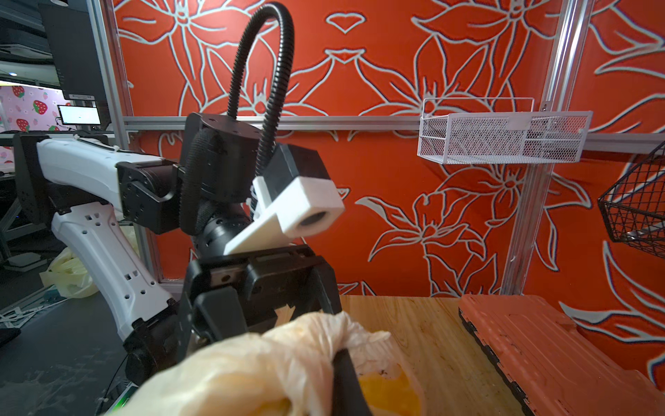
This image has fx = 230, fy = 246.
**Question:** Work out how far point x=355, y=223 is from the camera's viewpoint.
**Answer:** Around 65.1 cm.

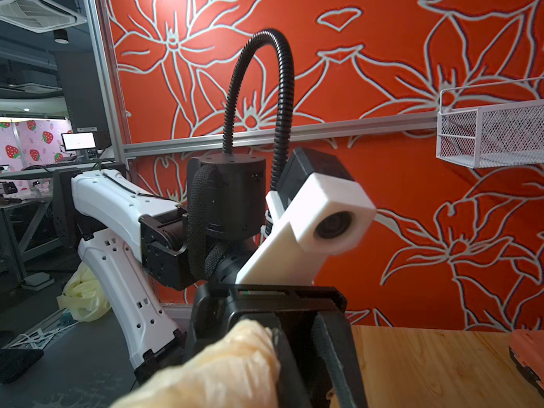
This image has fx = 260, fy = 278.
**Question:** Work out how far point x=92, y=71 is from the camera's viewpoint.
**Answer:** Around 76.9 cm.

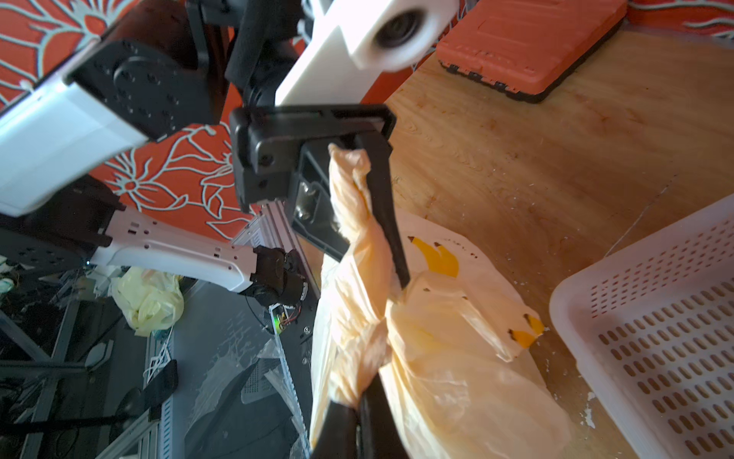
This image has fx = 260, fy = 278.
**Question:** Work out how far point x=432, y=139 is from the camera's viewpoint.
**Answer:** Around 55.6 cm.

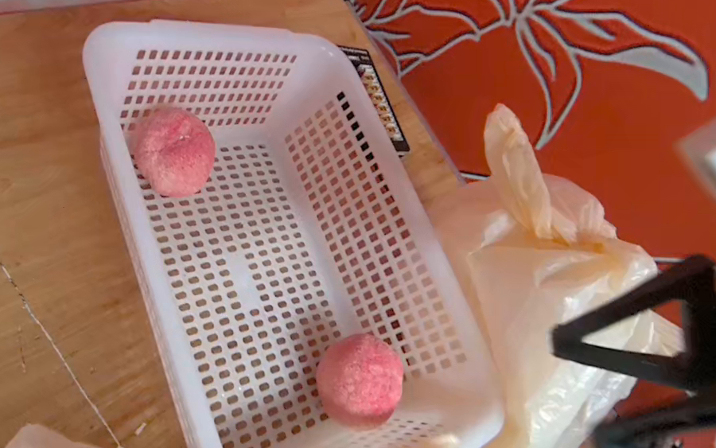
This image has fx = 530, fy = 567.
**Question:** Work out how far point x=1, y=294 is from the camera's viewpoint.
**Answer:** Around 32.4 cm.

